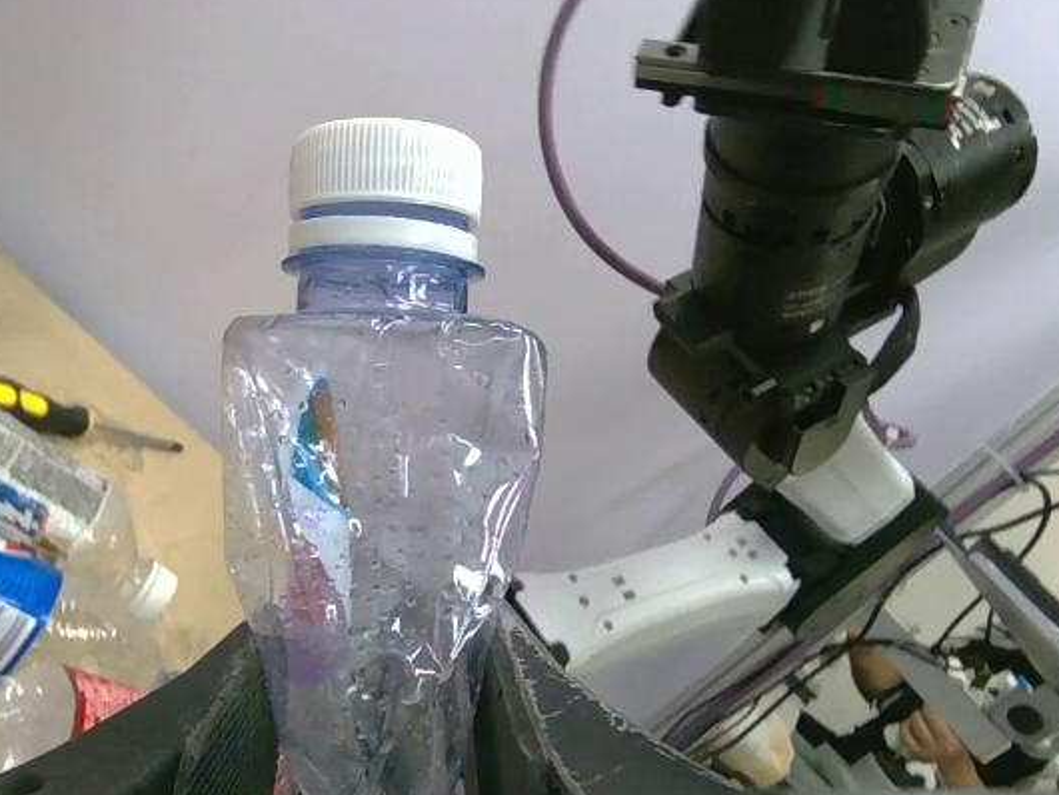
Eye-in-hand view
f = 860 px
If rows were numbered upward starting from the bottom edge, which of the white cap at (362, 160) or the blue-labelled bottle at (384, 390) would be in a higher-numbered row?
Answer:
the white cap
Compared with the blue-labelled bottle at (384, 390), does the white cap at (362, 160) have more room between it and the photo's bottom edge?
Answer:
yes
